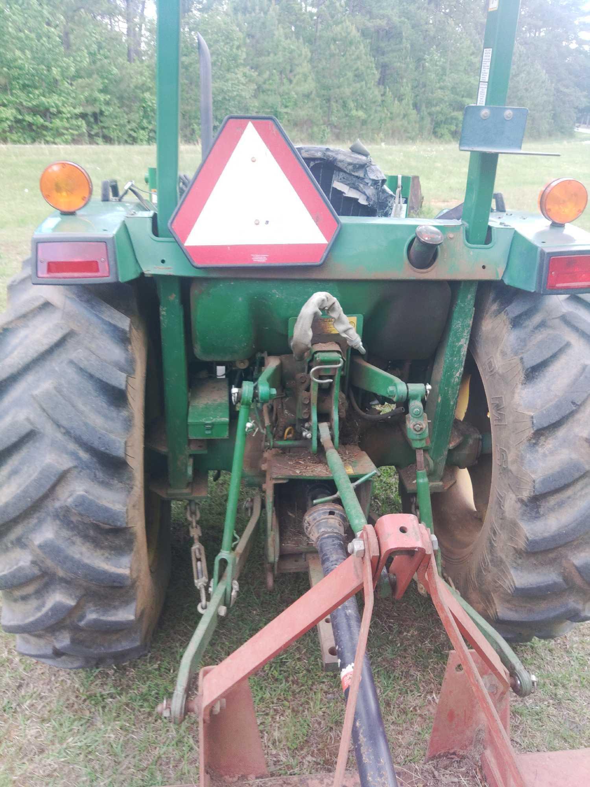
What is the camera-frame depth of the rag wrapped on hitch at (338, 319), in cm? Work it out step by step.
Edge pixels: (290, 348), (364, 348)
Physical size across the line of sight ≈ 20.7 cm
Size in the image = 364 - 290 = 74 px
Focal length ≈ 630 px
Distance = focal length · physical size / size in the image = 630 · 20.7 / 74 = 176.2 cm
